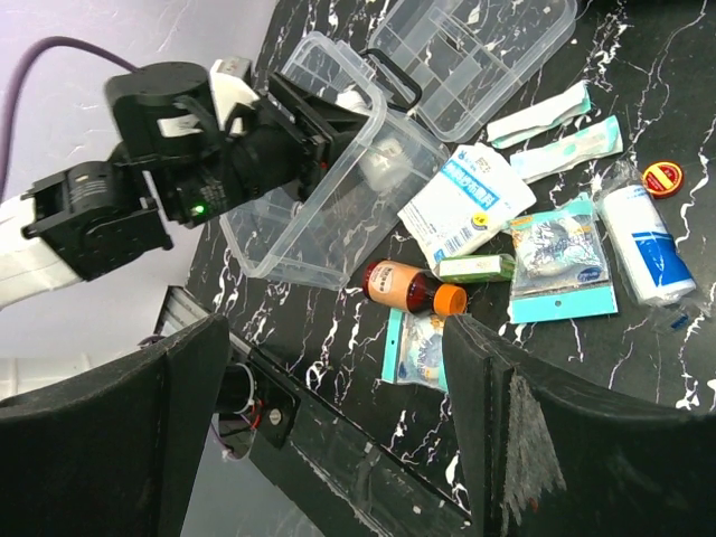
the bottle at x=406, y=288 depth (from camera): 15.7 in
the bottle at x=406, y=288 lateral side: right
